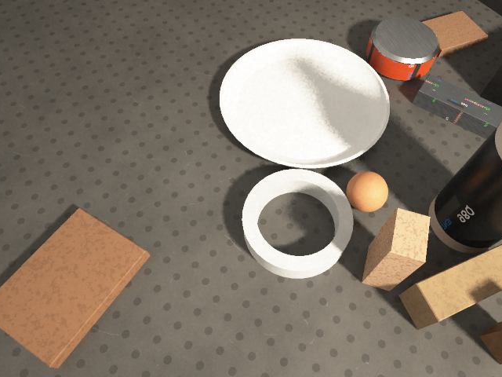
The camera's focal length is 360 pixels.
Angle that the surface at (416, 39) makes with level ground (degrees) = 0
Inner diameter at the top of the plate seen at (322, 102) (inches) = 7.4
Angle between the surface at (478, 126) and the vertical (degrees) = 0
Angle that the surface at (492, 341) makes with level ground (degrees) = 90
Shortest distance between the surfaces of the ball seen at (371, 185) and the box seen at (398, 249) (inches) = 1.1
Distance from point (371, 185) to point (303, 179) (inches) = 2.5
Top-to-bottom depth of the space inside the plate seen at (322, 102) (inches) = 0.5
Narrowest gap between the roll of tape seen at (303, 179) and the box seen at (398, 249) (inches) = 0.8
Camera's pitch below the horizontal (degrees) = 61
